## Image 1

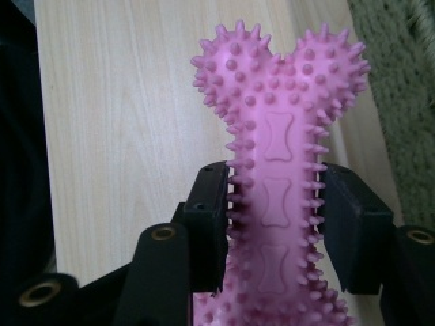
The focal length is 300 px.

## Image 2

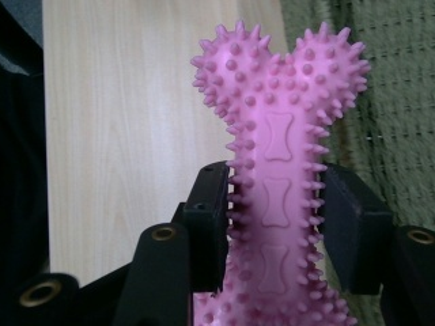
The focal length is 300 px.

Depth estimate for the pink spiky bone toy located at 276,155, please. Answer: 7.3 cm
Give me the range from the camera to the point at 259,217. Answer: 7.5 cm
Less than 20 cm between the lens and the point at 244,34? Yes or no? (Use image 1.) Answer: yes
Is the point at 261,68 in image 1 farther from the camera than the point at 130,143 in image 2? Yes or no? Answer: no
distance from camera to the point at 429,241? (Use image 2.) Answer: 6.0 cm
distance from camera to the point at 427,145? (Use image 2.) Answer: 22.5 cm
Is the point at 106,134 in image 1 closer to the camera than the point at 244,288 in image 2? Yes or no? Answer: no
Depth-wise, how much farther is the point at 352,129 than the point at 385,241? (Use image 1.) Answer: 12.6 cm
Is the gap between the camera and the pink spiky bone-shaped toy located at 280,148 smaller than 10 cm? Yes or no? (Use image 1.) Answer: yes
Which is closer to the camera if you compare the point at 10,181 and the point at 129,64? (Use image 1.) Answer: the point at 129,64
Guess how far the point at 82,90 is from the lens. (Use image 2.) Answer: 30.4 cm
